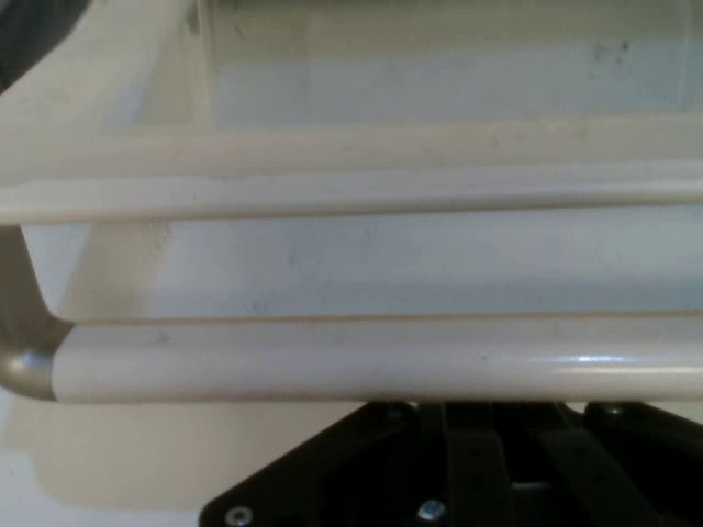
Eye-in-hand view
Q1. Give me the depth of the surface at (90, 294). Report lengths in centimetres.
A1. 28.7 cm.

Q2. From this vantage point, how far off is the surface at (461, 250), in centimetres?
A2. 28.8 cm.

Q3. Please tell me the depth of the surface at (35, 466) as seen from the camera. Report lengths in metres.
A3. 0.248 m.

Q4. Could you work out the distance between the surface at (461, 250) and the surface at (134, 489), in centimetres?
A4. 16.0 cm.

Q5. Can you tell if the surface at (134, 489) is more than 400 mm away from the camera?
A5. Nope.

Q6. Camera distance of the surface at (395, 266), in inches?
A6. 11.1 in.

